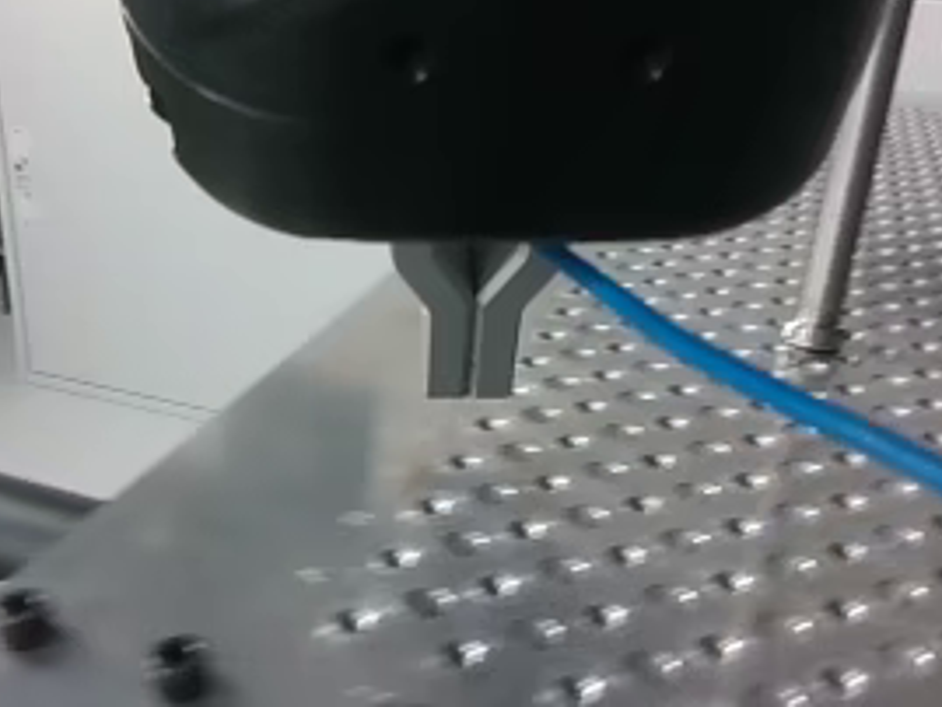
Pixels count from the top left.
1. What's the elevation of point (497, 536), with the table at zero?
0.0 cm
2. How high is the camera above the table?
12.4 cm
